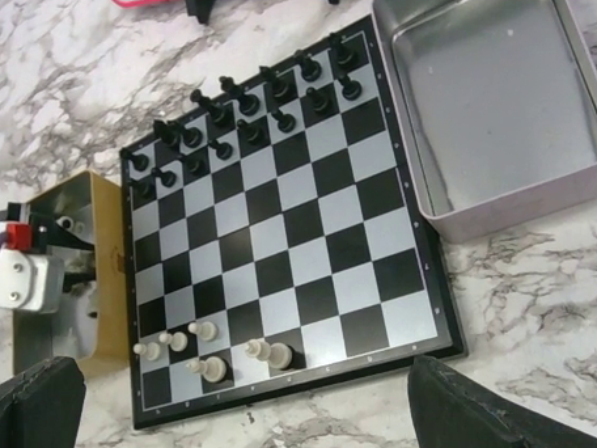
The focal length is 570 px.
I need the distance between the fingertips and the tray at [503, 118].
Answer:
about 0.327 m
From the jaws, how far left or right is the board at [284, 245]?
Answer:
right by 0.023 m
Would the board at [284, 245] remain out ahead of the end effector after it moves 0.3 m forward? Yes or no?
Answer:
no
